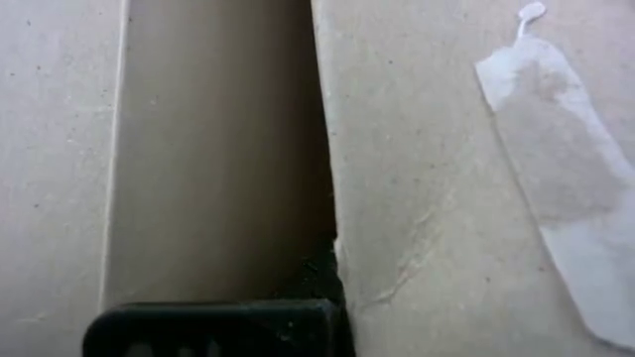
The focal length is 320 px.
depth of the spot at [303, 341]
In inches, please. Estimated at 1.4 in.
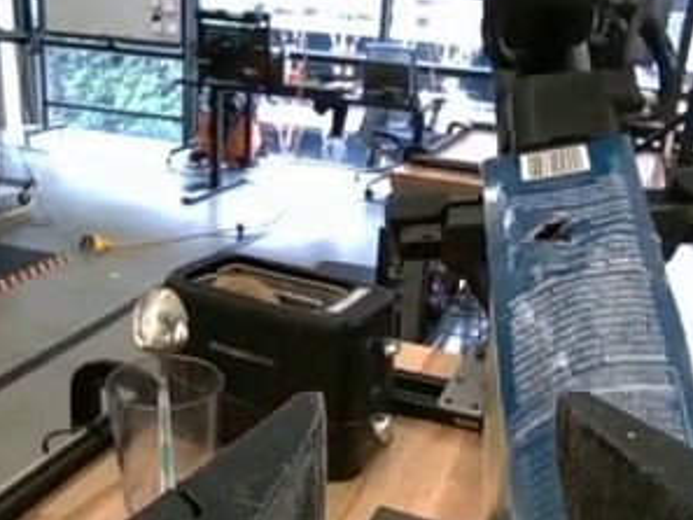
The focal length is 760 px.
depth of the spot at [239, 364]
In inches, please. Estimated at 28.2 in.
